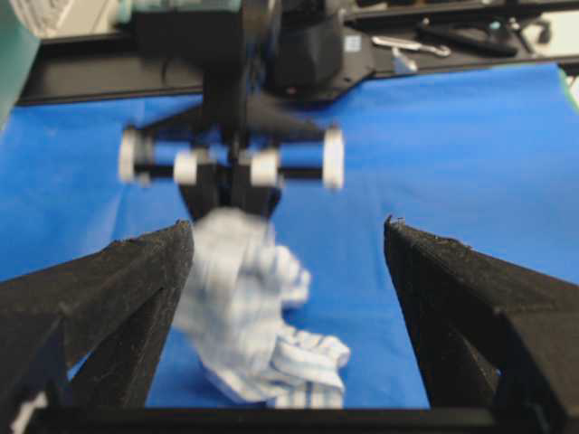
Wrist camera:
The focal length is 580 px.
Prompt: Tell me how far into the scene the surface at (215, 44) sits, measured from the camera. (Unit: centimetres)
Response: About 29.8 centimetres

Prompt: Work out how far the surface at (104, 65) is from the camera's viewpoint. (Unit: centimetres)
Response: About 85.2 centimetres

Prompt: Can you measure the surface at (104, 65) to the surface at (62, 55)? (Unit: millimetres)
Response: About 89 millimetres

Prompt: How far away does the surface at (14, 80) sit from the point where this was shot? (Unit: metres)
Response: About 0.796 metres

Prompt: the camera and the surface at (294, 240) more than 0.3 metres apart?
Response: Yes

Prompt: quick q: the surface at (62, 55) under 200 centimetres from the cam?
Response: Yes

